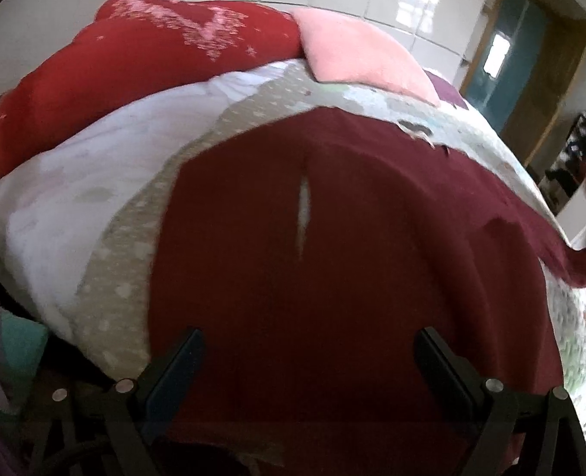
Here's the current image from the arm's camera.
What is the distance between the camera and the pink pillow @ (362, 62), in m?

Around 0.545 m.

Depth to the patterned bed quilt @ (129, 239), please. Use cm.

It's 19.4 cm away.

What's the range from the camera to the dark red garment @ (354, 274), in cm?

The dark red garment @ (354, 274) sits about 20.5 cm away.

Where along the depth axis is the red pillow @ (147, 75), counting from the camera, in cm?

Looks like 34.5 cm.

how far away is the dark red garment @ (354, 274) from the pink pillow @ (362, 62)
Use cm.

Best guess: 59.5 cm.

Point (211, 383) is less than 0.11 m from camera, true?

No.

